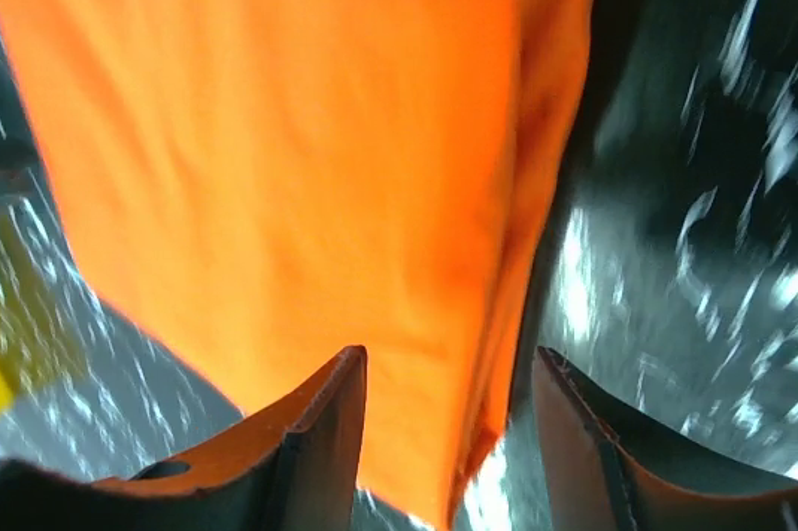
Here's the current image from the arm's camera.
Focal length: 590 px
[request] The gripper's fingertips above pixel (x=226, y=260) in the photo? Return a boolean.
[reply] False.
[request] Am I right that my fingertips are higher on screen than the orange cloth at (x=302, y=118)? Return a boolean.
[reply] False.
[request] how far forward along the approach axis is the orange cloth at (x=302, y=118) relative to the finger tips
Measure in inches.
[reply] ~2.6in.
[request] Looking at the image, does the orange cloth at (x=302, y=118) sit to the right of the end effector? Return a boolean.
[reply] False
